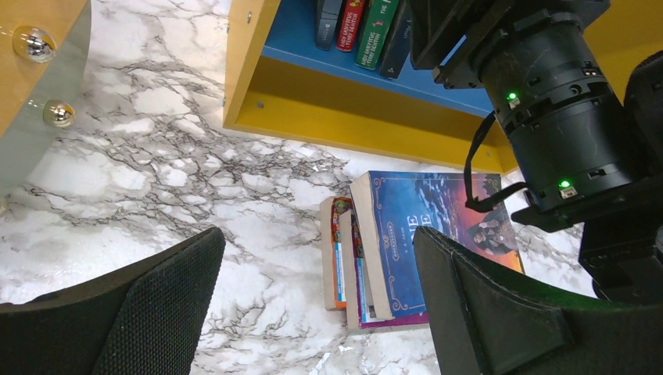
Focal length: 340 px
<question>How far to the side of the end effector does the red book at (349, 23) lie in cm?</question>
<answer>2.3 centimetres to the right</answer>
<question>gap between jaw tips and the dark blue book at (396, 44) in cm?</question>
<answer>24.9 centimetres</answer>
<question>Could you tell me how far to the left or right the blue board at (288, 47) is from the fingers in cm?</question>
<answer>3.4 centimetres to the left</answer>
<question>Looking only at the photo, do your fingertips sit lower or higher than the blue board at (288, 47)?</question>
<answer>lower</answer>
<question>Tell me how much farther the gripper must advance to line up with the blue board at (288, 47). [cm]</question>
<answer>22.9 centimetres</answer>
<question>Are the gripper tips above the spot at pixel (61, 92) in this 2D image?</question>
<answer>no</answer>
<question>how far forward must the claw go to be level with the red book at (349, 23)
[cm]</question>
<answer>24.6 centimetres</answer>
